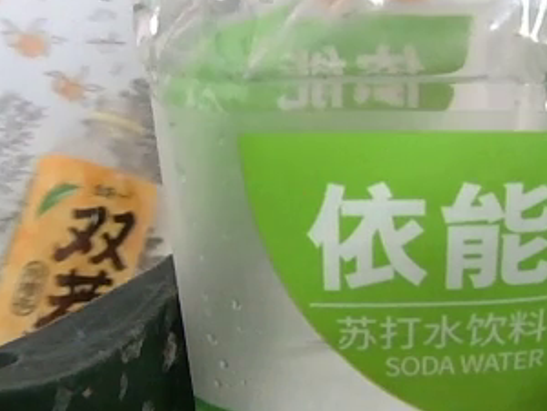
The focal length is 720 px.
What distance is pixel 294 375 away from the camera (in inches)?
3.27

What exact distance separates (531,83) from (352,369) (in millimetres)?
37

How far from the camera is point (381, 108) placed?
0.228 feet

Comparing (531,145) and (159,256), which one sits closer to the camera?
(531,145)

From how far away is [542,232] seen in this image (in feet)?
0.244

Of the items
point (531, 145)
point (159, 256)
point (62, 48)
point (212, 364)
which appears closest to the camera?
point (531, 145)

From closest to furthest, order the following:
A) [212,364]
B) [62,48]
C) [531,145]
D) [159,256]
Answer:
[531,145], [212,364], [159,256], [62,48]

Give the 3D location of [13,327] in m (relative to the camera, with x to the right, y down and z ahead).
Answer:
(-0.114, 0.054, 0.345)

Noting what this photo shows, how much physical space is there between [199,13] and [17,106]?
0.377 metres

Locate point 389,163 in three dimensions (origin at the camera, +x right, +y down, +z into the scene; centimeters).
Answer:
(1.2, -0.4, 7.1)

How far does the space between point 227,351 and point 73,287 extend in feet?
0.909

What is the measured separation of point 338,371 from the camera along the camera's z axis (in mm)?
82

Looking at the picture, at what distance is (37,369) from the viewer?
0.256ft

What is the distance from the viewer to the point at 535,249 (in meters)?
0.075

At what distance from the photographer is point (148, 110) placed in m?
0.422

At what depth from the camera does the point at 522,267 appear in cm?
7.6

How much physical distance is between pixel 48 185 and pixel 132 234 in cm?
4.5

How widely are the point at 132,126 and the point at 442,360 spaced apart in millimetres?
360

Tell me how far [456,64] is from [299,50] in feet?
0.051

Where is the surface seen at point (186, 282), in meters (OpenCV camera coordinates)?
(-0.010, 0.009, 0.090)

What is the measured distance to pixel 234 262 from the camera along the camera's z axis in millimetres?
80

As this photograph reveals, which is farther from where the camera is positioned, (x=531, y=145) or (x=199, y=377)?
(x=199, y=377)

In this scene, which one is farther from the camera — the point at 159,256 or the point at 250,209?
the point at 159,256
